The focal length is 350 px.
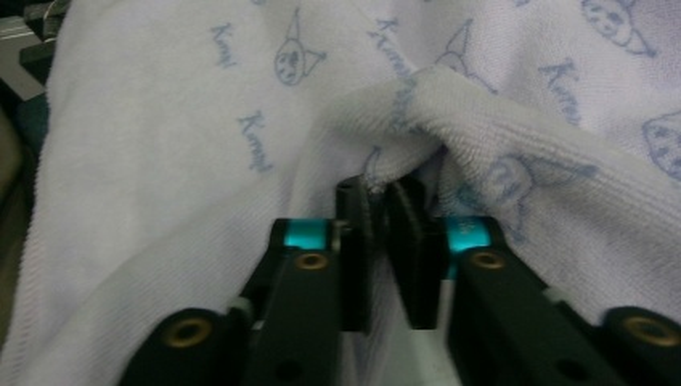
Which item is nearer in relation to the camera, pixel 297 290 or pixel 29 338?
pixel 297 290

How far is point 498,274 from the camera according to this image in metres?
0.06

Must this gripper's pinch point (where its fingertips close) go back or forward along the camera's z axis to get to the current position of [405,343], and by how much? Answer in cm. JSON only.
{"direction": "back", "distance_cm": 2.4}

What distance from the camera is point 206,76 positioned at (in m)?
0.13

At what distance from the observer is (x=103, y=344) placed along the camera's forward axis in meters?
0.09

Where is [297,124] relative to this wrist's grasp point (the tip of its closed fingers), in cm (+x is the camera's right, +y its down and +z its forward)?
(-2.2, -3.1, 0.2)

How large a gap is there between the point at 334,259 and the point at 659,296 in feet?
0.25

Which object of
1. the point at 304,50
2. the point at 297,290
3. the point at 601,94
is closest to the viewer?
the point at 297,290

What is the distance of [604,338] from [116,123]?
0.15 m

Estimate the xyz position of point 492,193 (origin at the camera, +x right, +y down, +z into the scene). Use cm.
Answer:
(3.8, 0.0, 8.6)

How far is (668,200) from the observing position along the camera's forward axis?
0.08m

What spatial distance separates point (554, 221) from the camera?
8.5cm

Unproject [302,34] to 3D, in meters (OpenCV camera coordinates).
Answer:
(-0.014, -0.060, 0.131)

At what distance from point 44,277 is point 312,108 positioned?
9.5 cm

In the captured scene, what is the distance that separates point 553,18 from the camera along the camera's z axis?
129mm

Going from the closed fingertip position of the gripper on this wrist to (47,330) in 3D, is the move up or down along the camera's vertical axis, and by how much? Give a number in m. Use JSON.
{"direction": "down", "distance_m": 0.030}

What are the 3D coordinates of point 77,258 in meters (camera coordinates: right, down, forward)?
(-0.078, 0.019, 0.104)

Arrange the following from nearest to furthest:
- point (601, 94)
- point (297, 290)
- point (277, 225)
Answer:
point (297, 290) < point (277, 225) < point (601, 94)

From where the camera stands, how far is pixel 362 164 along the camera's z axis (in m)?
0.10

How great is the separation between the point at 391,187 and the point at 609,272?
0.06 m

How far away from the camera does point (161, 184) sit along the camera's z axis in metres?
0.11

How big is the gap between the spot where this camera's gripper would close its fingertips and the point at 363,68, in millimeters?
49

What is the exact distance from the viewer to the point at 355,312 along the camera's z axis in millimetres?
80

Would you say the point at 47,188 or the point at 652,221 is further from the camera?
the point at 47,188

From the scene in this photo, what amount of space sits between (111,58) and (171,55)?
2.5 centimetres

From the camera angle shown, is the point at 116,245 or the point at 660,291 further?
the point at 116,245

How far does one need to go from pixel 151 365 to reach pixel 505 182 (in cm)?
8.2
